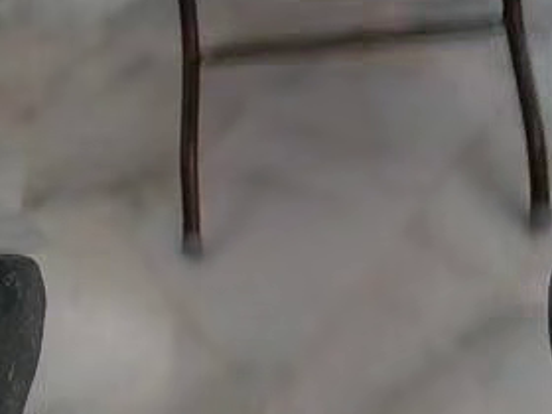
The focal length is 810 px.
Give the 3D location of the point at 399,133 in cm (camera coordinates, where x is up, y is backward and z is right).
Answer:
(9.3, -104.6, 15.8)

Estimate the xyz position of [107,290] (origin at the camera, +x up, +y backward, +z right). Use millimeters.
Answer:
(-103, -956, -203)

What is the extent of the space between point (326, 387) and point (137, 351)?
0.716 ft

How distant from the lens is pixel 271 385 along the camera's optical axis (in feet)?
2.83

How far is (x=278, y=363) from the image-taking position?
0.88 meters

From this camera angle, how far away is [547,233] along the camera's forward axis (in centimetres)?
93.1

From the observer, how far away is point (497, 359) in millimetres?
853

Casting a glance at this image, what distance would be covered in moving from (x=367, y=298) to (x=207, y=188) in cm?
26.0

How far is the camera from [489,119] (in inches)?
40.99

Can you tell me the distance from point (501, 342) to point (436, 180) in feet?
0.73

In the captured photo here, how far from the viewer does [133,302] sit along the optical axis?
3.091 feet

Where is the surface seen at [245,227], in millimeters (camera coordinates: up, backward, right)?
(-28, -985, -38)

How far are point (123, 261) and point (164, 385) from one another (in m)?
0.18

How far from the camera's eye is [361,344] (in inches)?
34.61

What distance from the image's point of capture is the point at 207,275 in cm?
95.2

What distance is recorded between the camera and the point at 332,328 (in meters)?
0.89

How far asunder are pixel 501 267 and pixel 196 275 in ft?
1.15
